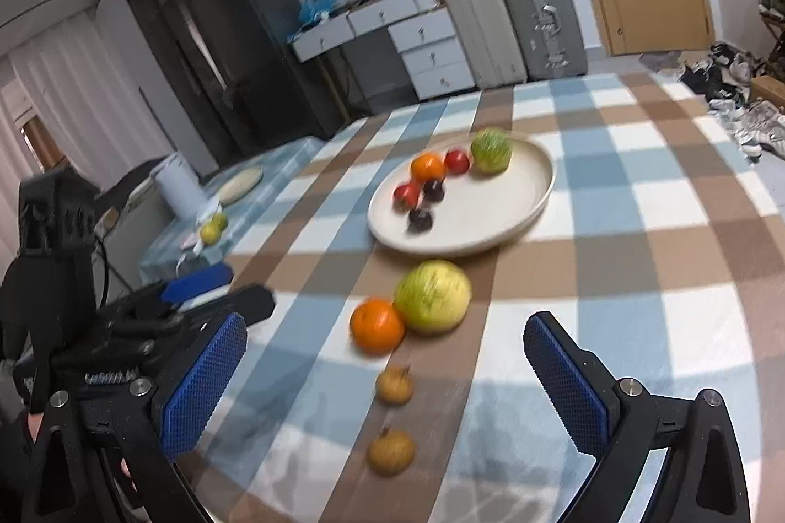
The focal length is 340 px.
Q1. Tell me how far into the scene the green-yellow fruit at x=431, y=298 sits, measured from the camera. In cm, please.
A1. 21.4

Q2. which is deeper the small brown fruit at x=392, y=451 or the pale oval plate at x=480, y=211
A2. pale oval plate

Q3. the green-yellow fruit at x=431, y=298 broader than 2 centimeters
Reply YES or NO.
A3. YES

